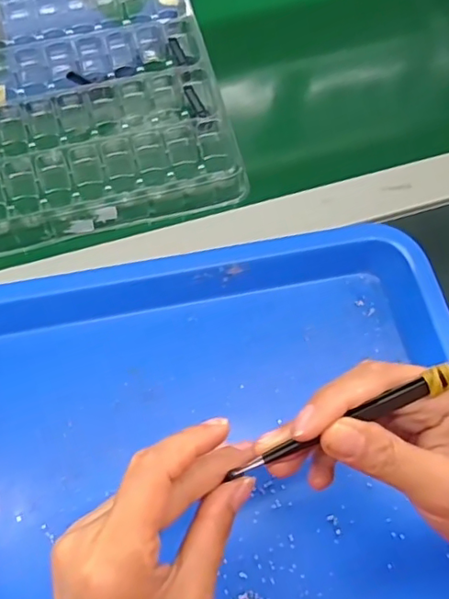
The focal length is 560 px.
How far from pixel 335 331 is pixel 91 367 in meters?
0.166

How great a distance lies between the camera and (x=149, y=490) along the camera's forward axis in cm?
21.3

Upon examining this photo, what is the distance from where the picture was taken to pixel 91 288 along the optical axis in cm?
36.7

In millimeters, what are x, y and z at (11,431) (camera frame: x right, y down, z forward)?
(-134, 83, 343)

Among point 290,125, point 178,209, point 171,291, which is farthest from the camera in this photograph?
point 290,125

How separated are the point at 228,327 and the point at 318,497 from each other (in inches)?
4.72

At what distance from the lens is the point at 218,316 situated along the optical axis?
0.380 m

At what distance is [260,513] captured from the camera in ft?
1.119

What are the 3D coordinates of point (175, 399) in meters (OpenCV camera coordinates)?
(-0.033, 0.065, 0.365)

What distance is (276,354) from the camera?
0.379 m

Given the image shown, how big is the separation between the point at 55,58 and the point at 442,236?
329 millimetres

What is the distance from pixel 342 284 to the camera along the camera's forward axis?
39.7cm

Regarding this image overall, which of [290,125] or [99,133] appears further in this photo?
[290,125]

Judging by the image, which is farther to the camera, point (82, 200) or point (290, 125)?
point (290, 125)

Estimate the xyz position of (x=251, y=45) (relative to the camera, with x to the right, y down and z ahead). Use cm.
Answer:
(4.7, -47.9, 106.8)

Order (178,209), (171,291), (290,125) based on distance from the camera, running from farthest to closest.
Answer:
1. (290,125)
2. (178,209)
3. (171,291)

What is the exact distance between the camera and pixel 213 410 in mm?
363

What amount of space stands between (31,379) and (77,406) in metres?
0.034

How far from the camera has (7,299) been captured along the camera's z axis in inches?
13.84

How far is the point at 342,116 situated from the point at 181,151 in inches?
26.49

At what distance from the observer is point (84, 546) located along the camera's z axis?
210 mm

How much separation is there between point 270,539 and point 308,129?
754 mm

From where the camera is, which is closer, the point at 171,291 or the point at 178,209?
the point at 171,291
